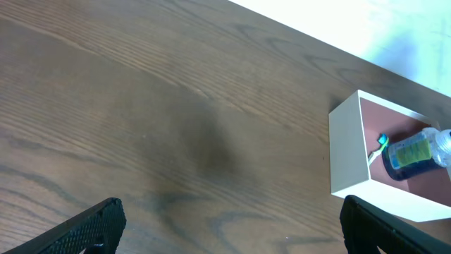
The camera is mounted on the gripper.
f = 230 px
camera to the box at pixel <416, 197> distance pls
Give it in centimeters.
About 36.3 cm.
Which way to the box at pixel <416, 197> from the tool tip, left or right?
Right.
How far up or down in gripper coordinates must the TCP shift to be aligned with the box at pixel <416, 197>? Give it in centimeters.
18.9 cm down.
